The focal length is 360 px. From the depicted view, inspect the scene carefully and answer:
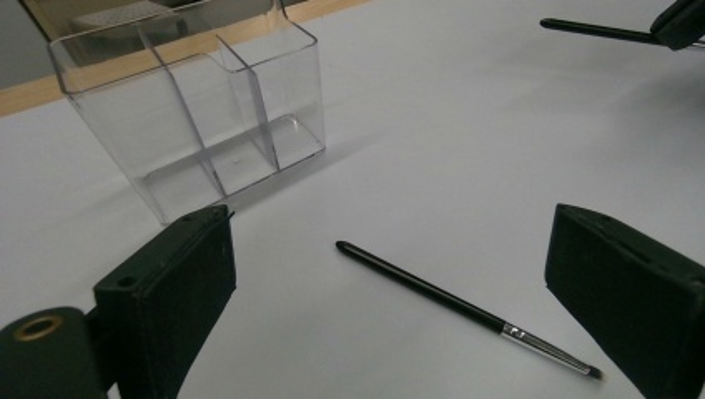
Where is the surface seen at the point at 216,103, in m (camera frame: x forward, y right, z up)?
(0.196, -0.074, 0.052)

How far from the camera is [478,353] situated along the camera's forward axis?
180 millimetres

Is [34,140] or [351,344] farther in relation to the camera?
[34,140]

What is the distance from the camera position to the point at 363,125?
0.295m

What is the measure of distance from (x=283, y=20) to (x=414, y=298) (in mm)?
190

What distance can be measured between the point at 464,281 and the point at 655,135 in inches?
8.41

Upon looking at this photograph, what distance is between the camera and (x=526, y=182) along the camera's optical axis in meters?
0.252

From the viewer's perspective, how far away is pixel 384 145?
0.279 metres

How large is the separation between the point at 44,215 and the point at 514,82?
15.24 inches

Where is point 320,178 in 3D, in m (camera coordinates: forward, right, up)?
(0.258, -0.024, 0.015)

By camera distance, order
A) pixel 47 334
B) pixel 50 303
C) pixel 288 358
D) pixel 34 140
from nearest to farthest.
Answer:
pixel 47 334
pixel 288 358
pixel 50 303
pixel 34 140

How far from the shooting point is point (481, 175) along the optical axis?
0.258 m

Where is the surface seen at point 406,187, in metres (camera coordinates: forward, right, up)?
(0.251, 0.037, 0.009)

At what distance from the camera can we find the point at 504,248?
0.219 m

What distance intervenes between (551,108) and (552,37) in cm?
13.3

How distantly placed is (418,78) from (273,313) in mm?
248

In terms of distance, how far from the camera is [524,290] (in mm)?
201

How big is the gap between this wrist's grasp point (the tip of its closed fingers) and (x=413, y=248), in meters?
0.112

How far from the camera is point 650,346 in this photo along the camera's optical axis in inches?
2.62

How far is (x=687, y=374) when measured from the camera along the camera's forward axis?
0.201 ft

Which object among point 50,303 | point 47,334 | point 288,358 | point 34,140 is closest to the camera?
point 47,334

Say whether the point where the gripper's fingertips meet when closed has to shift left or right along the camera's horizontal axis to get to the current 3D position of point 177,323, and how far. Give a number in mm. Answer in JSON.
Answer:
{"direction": "left", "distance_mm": 43}

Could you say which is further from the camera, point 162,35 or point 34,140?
point 34,140

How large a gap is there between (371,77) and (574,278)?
0.289 metres

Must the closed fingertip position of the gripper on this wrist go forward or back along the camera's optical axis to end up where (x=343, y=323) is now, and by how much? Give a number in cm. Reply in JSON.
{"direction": "forward", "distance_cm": 7.7}

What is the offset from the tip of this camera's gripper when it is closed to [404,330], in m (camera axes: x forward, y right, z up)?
(0.074, 0.017, -0.061)
